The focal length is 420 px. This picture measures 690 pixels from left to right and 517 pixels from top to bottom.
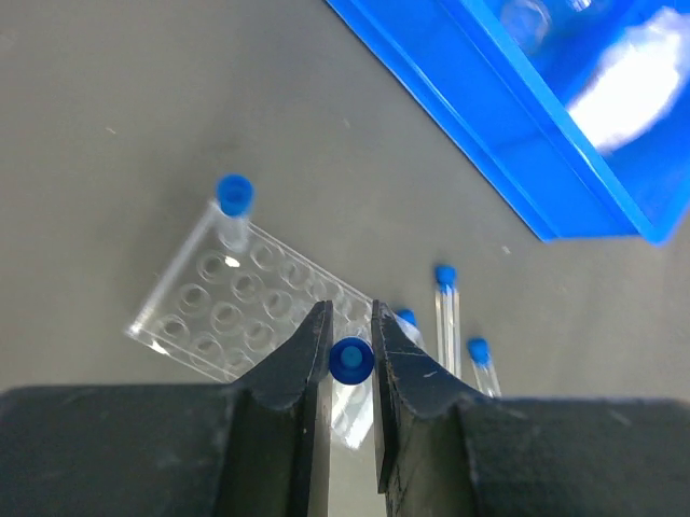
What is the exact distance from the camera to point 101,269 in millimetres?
216

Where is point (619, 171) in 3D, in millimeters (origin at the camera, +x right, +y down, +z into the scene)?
(190, -62, 295)

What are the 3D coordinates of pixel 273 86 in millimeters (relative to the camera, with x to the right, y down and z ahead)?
(-45, -101, 246)

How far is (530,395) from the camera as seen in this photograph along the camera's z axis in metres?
0.03

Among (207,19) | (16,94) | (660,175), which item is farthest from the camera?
(660,175)

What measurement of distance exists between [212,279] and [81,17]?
15.0cm

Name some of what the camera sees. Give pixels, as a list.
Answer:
- clear tube rack (232, 312)

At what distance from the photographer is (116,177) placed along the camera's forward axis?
0.22 m

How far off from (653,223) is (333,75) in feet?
0.68

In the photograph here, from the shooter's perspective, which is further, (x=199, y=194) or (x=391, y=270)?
(x=391, y=270)

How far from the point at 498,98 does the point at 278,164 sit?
13.0 centimetres

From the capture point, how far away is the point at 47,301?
20.8 centimetres

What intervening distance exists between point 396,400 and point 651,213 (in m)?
0.25

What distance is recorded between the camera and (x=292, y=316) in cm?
24.8

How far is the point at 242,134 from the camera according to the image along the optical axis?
0.24 meters

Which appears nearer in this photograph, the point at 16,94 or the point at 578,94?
the point at 16,94

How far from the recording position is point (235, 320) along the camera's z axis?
0.778ft

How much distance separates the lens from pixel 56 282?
0.21 m
